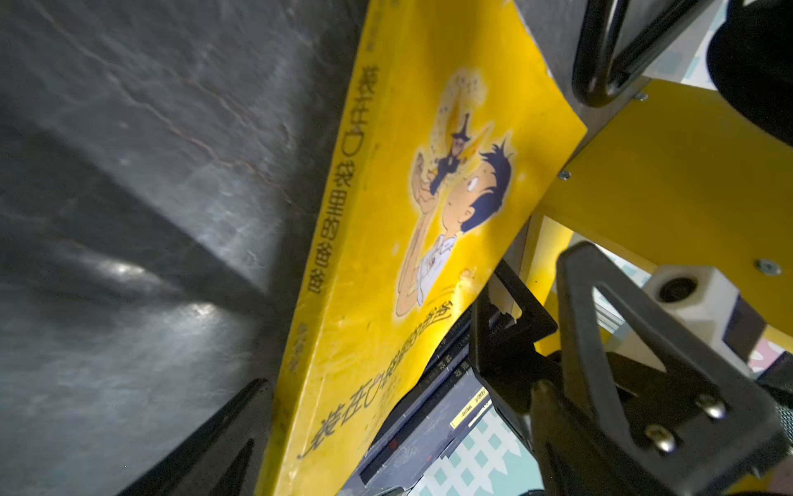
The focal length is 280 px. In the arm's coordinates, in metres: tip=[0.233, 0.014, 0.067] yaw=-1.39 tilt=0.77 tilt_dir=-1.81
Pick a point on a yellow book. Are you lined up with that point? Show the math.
Yellow book: at (461, 133)
Where the gripper would land if lowered straight down: (361, 347)
Error right in the image: about 0.059 m
Error up in the image: about 0.060 m
Image right, in the arm's axes = (cos(yaw), sin(yaw)) = (cos(-1.39), sin(-1.39)) = (0.180, -0.984)
Image up, in the arm's axes = (-sin(yaw), cos(yaw)) = (0.984, 0.180)
Move = error right * image right + error up * image up = 0.059 * (0.180, -0.984) + 0.060 * (0.984, 0.180) = (0.070, -0.047) m
Target = tip + move = (0.233, 0.014) + (0.070, -0.047) = (0.303, -0.033) m
Length of the move = sqrt(0.070^2 + (-0.047)^2) = 0.084 m
Lined up (within 0.02 m)? 0.084 >= 0.02, so no
